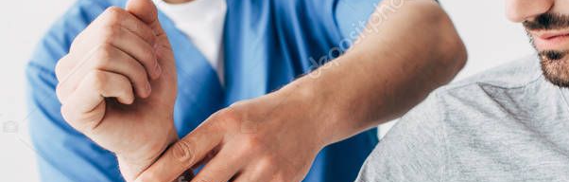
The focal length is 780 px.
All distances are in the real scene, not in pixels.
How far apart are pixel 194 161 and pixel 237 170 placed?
0.15ft

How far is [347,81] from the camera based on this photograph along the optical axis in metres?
0.85

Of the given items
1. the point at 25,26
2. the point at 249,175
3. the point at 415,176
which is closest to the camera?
the point at 249,175

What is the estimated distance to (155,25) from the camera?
30.0 inches

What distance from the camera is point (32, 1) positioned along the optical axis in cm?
204

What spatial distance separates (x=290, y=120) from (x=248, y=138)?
0.06 meters

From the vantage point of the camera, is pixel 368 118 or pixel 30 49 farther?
pixel 30 49

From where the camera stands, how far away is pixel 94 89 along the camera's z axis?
669mm

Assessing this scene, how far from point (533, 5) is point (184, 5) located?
57 cm

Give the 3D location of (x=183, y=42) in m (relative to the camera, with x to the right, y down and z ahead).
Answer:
(-0.16, -0.08, 1.21)

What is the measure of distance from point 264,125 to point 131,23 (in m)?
0.16

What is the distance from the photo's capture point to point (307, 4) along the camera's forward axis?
120 centimetres

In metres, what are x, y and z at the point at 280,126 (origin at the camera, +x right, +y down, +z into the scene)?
(0.00, 0.03, 0.76)

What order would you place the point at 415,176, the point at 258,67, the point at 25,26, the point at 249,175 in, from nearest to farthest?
the point at 249,175 → the point at 415,176 → the point at 258,67 → the point at 25,26

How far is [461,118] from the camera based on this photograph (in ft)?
3.11

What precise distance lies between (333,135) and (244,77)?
0.41 m

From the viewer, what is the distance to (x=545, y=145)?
89cm

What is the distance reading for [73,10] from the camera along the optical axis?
4.05ft

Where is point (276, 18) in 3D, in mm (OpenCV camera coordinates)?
(-12, -113, 1217)

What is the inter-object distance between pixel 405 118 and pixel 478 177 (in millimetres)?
133

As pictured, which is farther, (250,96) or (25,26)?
(25,26)

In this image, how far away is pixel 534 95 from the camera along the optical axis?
96 cm

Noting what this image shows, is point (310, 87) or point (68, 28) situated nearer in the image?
point (310, 87)
